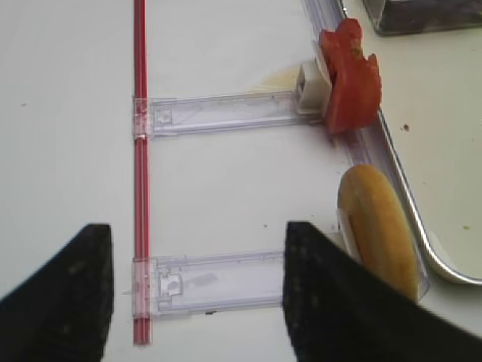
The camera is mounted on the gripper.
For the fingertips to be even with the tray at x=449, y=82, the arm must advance 302 mm.
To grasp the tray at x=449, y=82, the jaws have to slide right.
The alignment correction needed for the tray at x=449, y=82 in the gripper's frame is 213 mm to the right and 36 mm down.
